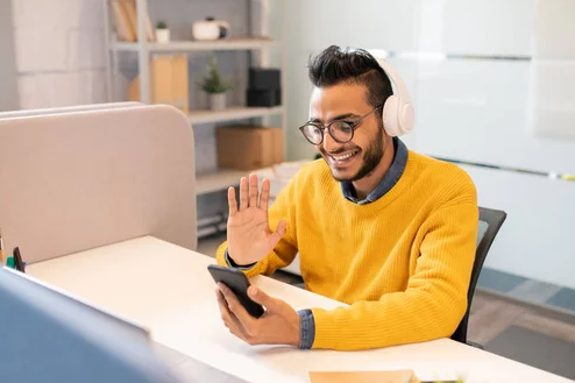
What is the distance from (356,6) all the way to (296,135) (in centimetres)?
93

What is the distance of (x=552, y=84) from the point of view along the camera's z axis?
9.77 feet

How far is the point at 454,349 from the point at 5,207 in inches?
44.7

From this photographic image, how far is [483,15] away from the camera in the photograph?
3.15 m

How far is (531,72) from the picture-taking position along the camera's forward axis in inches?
120

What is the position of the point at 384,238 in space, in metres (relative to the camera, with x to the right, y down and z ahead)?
(0.23, 0.11, 1.52)

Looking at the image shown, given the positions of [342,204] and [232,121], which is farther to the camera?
[232,121]

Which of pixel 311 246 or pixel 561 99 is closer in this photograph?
pixel 311 246

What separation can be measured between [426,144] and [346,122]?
80.5 inches

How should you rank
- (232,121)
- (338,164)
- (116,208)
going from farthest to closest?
1. (232,121)
2. (116,208)
3. (338,164)

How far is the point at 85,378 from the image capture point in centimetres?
40

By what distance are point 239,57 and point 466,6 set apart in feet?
5.20

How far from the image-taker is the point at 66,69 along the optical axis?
340 centimetres

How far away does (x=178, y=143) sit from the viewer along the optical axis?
199cm

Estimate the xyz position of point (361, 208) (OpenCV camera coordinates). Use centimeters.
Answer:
(18, 4, 155)

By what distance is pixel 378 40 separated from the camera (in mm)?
3612

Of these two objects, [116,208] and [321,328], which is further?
[116,208]

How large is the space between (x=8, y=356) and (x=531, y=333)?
273cm

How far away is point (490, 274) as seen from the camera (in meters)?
3.35

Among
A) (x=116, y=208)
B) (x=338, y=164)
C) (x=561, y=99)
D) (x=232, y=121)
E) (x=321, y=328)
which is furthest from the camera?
(x=232, y=121)

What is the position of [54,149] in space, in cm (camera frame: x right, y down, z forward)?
(-61, -11, 170)

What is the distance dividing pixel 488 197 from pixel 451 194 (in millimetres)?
1964

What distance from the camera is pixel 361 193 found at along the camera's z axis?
1637 mm
